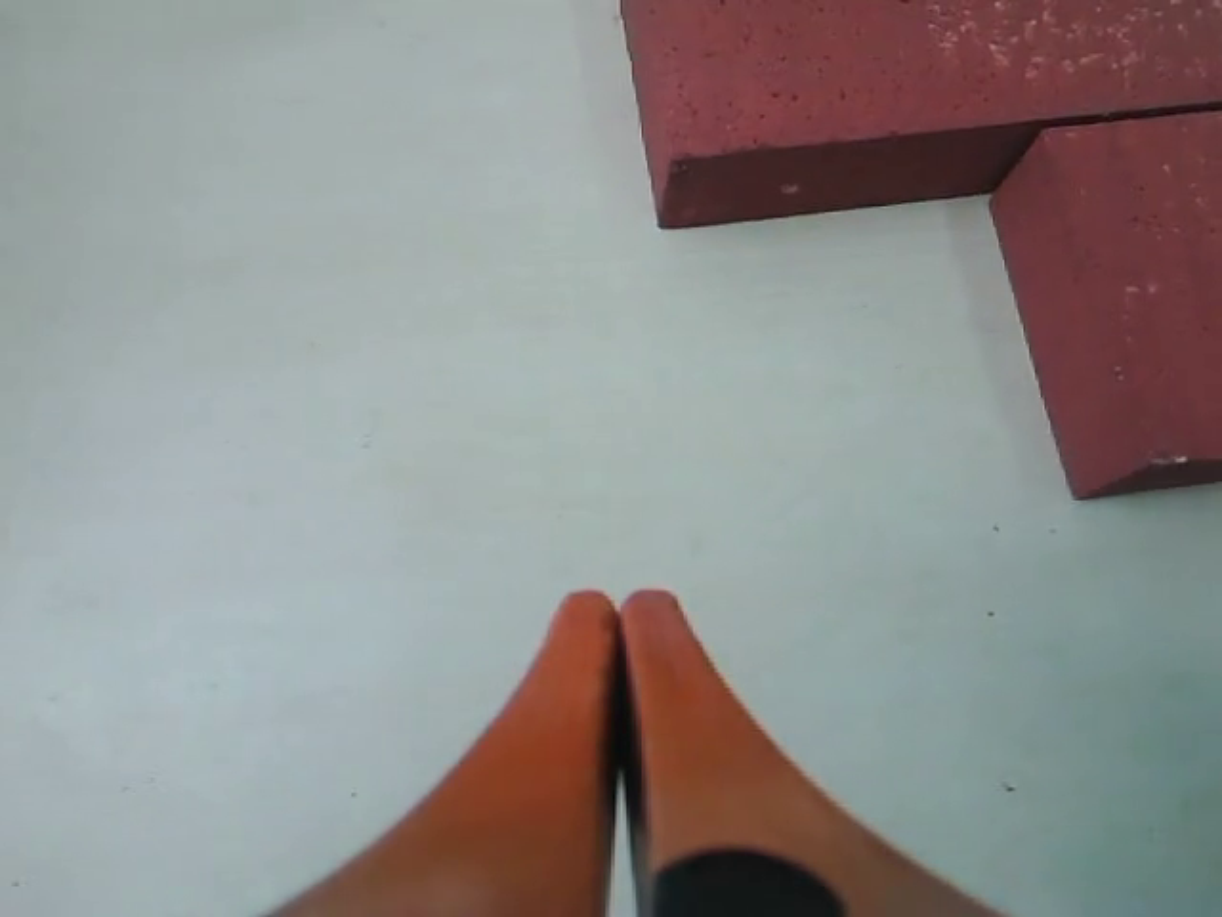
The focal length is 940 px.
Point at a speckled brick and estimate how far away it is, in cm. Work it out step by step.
Location: (1110, 211)
Opposite edges: (1107, 125), (1107, 493)
Size in pixels = 493 - 125 = 368 px
Physical size ≈ 12.4 cm
Distance = focal length * physical size / size in pixels = 940 * 12.4 / 368 = 31.7 cm
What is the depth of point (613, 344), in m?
0.345
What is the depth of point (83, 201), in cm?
35.4
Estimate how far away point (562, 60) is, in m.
0.378
